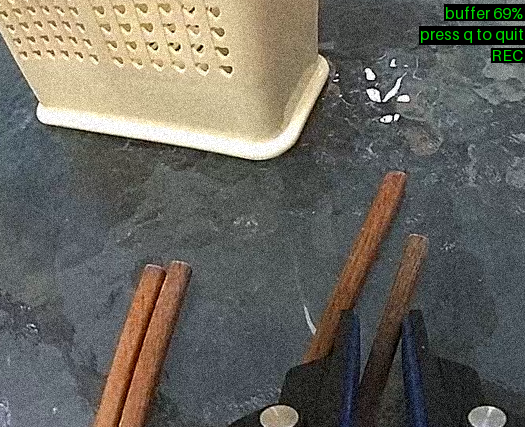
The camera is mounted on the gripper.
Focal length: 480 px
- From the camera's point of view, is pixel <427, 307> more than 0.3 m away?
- No.
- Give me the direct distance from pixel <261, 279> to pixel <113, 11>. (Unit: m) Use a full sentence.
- The real-world distance between pixel <261, 279> and pixel <113, 11> is approximately 0.098 m.
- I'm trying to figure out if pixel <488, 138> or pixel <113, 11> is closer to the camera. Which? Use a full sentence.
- Between pixel <488, 138> and pixel <113, 11>, the one closer to the camera is pixel <113, 11>.
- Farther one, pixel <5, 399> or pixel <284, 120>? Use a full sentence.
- Of the pair pixel <5, 399> and pixel <284, 120>, the one farther out is pixel <284, 120>.
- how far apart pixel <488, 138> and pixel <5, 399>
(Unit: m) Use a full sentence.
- Pixel <488, 138> and pixel <5, 399> sit about 0.197 m from each other.
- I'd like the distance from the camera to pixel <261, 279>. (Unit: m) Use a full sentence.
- The picture puts pixel <261, 279> at a depth of 0.148 m.
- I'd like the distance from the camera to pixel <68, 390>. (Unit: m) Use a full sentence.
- The distance from the camera to pixel <68, 390> is 0.135 m.
